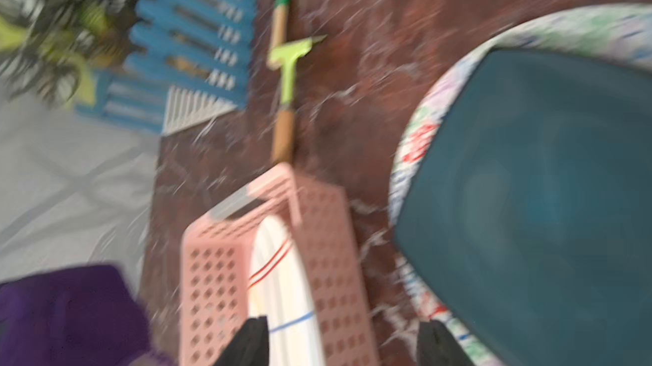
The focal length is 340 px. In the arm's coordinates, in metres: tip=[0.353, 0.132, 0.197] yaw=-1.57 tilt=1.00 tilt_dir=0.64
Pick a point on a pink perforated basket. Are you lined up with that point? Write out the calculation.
Pink perforated basket: pixel (307, 202)
Going straight down, the gripper lands at: (533, 286)
Error right in the image ~ -0.163 m
Error up in the image ~ 0.057 m
Image right, in the arm's axes = (cos(yaw), sin(yaw)) = (cos(-1.57), sin(-1.57)) = (0.001, -1.000)
Image up, in the arm's axes = (-sin(yaw), cos(yaw)) = (1.000, 0.001)
Move = error right * image right + error up * image up = -0.163 * (0.001, -1.000) + 0.057 * (1.000, 0.001) = (0.057, 0.163) m
New position = tip + move = (0.353, 0.132) + (0.057, 0.163) = (0.410, 0.295) m
Length of the move = sqrt(0.057**2 + 0.163**2) = 0.173 m
Lined up (within 0.02 m)? 0.173 >= 0.02, so no
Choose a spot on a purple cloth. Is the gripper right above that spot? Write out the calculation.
Purple cloth: pixel (71, 341)
Going straight down, the gripper lands at: (533, 286)
Error right in the image ~ -0.359 m
Error up in the image ~ -0.062 m
Image right, in the arm's axes = (cos(yaw), sin(yaw)) = (cos(-1.57), sin(-1.57)) = (0.001, -1.000)
Image up, in the arm's axes = (-sin(yaw), cos(yaw)) = (1.000, 0.001)
Move = error right * image right + error up * image up = -0.359 * (0.001, -1.000) + (-0.062) * (1.000, 0.001) = (-0.062, 0.359) m
New position = tip + move = (0.353, 0.132) + (-0.062, 0.359) = (0.291, 0.491) m
Length of the move = sqrt((-0.062)**2 + 0.359**2) = 0.364 m
Lined up (within 0.02 m)? 0.364 >= 0.02, so no
